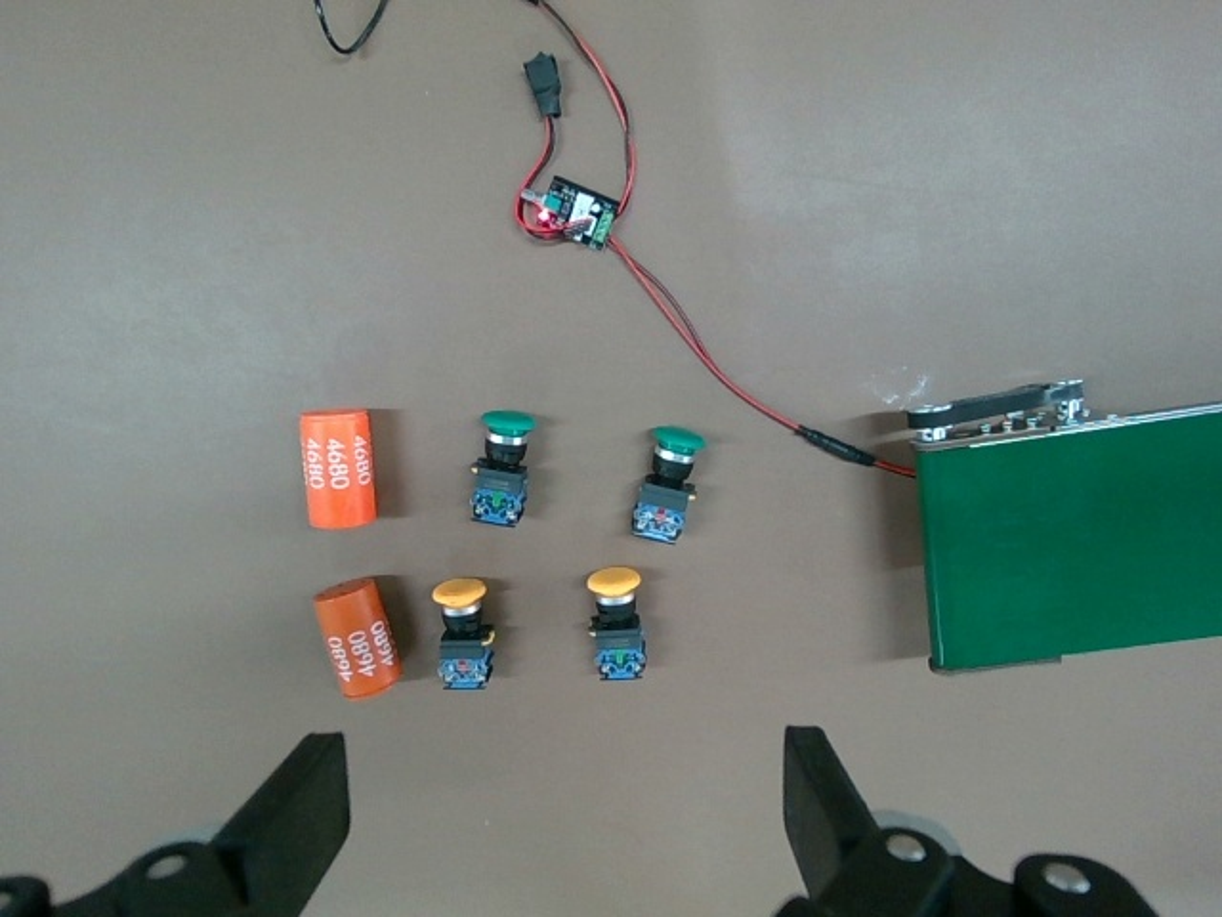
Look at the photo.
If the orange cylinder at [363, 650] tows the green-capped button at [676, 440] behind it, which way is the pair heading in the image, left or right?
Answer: left
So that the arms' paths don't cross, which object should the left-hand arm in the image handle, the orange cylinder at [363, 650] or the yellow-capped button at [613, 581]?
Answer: the orange cylinder
